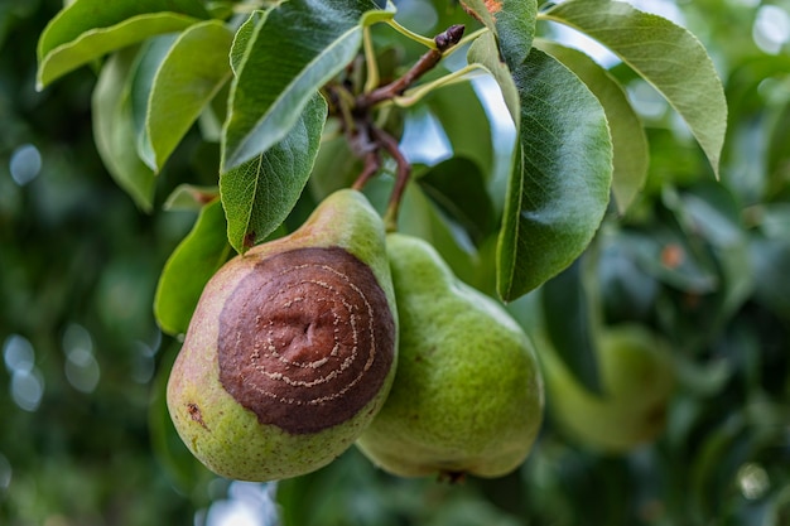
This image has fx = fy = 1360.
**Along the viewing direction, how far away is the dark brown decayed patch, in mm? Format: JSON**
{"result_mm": 381}

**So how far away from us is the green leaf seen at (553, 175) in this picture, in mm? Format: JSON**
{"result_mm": 390}

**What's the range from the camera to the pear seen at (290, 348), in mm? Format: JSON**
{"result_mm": 379}

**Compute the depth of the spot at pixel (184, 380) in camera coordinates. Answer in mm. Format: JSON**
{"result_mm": 387}

